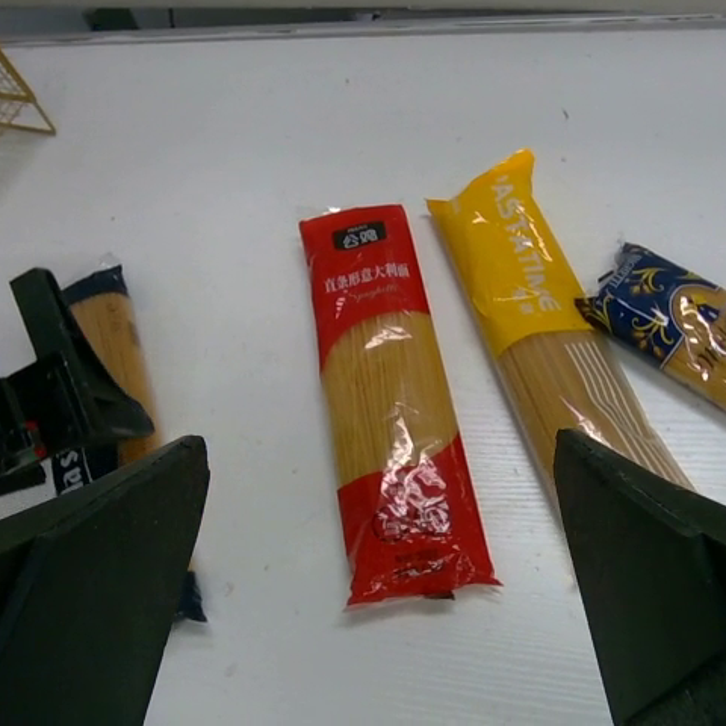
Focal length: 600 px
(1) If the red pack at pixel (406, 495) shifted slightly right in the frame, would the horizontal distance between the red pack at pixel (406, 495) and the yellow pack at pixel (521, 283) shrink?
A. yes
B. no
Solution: A
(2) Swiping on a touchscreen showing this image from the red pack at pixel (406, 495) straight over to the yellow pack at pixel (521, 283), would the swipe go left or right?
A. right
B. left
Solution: A
